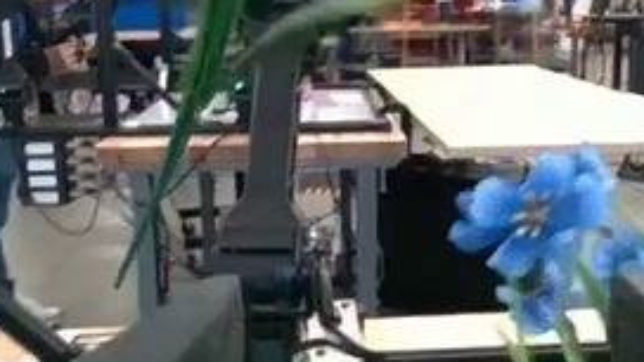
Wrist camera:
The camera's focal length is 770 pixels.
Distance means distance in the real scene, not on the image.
the point at [10, 278] / the point at [145, 195] distance: 1.210 m
lens-to-point at [491, 207] distance: 0.225 m
sensor-to-point at [202, 311] distance: 0.091 m
measured depth of the point at [581, 228]: 0.218 m
depth reading for the point at [10, 278]: 2.898 m
the point at [384, 112] depth estimate: 2.235 m
